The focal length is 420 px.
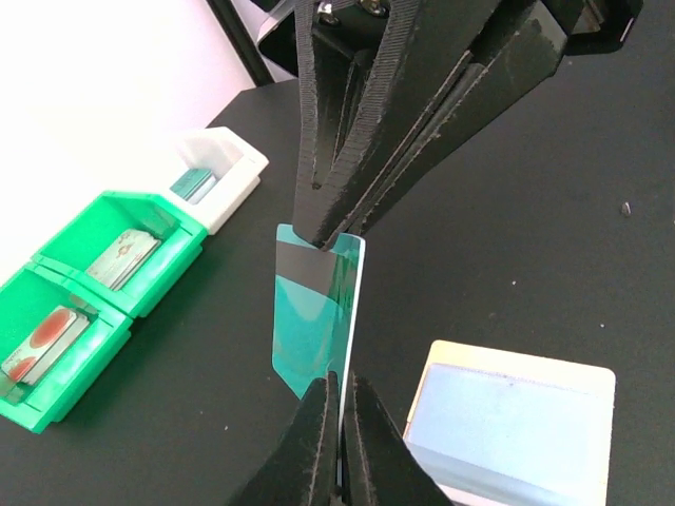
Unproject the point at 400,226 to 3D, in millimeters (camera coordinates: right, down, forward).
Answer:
(55, -27, 375)

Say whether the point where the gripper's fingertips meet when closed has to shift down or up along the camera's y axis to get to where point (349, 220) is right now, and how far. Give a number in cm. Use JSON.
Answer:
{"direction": "up", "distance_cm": 4.2}

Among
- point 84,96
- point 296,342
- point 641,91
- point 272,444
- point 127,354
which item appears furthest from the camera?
point 84,96

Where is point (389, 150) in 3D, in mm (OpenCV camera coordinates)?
(12, -25, 98)

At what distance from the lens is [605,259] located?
0.892ft

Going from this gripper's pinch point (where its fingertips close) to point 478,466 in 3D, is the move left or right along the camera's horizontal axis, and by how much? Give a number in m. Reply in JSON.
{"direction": "right", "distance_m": 0.073}

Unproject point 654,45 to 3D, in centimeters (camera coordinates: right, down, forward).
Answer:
(30.6, -20.4, 39.7)

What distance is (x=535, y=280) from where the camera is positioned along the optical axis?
28.3 centimetres

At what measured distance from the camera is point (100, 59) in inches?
24.82

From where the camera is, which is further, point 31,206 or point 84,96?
point 84,96

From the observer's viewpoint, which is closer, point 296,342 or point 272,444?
point 296,342

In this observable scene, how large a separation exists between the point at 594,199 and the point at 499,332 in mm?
132

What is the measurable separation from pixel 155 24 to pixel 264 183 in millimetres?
404

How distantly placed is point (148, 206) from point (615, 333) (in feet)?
1.492

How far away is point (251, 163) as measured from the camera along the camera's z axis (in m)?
0.506

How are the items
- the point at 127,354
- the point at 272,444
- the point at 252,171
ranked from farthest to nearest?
the point at 252,171
the point at 127,354
the point at 272,444

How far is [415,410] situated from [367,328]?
7.7 cm

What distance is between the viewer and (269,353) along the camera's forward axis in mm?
339

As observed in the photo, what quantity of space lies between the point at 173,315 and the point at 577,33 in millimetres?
410

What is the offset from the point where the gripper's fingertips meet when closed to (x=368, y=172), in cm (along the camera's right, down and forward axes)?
(0.7, -5.3, 0.5)

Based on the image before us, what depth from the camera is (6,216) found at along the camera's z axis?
54.9 centimetres

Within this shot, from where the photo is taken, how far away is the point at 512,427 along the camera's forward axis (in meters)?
0.223

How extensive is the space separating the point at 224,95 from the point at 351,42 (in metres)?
0.778

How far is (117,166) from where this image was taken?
0.663 meters

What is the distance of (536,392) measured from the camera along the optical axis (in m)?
0.230

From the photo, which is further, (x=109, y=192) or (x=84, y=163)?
(x=84, y=163)

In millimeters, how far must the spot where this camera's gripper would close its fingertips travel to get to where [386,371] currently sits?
196
